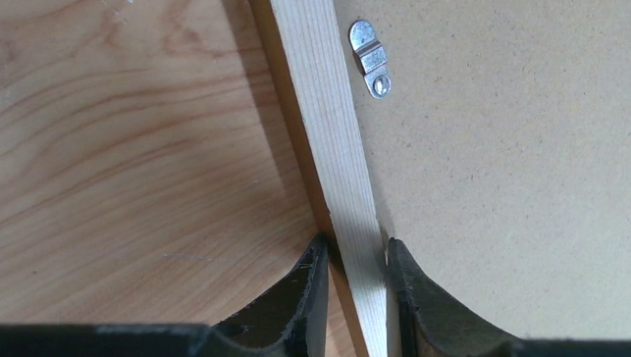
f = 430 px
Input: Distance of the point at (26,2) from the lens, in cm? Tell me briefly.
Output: Estimated at 10.0 centimetres.
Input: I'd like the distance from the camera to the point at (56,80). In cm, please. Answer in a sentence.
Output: I'd estimate 10.7 centimetres.
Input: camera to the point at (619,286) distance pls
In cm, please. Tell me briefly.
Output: Maybe 23.4 centimetres.
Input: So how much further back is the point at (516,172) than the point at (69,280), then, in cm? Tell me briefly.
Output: About 4.1 centimetres further away.
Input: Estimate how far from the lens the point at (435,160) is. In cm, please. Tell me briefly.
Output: Estimated at 15.1 centimetres.
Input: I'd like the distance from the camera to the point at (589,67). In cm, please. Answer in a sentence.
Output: The depth is 15.8 centimetres.
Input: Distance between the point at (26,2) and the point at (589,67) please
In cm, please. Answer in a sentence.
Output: It's about 18.0 centimetres.
